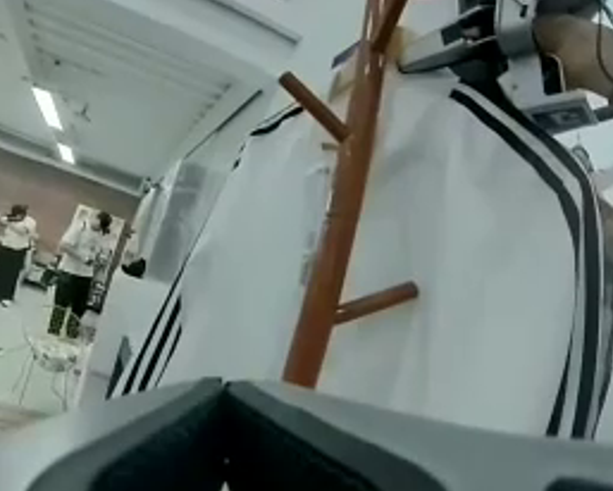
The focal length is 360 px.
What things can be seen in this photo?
A brown wooden stand with pegs, a white garment with black stripes, gripper parts, ceiling lights and people in the background.

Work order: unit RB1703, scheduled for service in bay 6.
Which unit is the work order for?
The work order is for unit RB1703.

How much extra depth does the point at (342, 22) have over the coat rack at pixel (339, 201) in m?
1.26m

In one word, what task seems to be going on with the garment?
Hanging

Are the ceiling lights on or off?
They are on.

